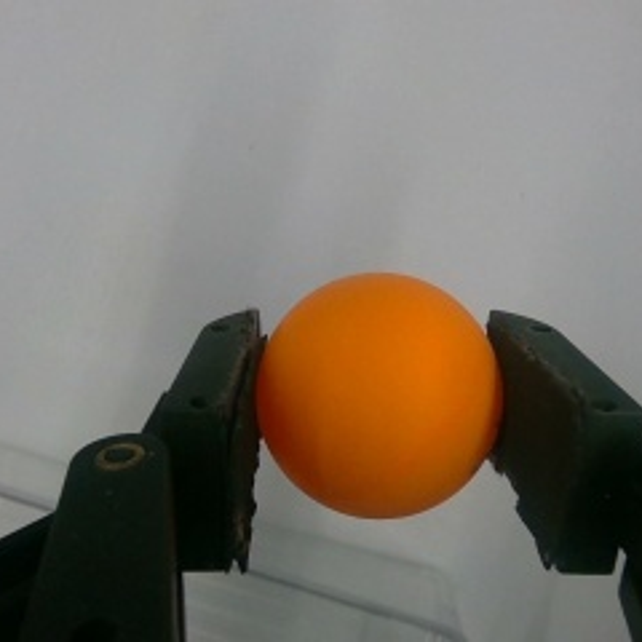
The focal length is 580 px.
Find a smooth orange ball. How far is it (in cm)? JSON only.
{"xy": [381, 375], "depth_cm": 8.1}
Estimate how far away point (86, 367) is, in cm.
26.7
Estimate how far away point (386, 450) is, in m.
0.08
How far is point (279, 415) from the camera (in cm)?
8.6
